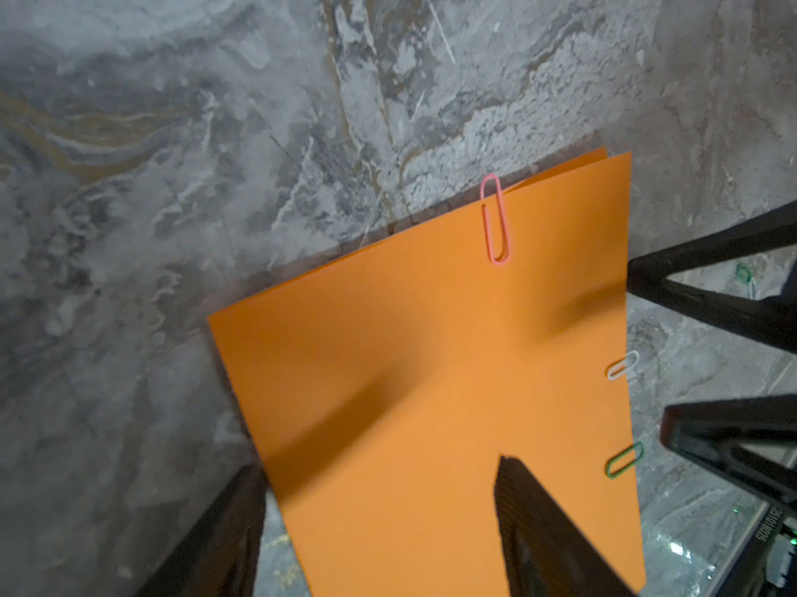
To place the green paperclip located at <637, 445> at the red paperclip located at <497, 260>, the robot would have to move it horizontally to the left in the image.
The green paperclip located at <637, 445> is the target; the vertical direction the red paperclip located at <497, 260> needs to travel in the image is down.
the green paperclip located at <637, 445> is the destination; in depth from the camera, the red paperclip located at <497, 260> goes farther
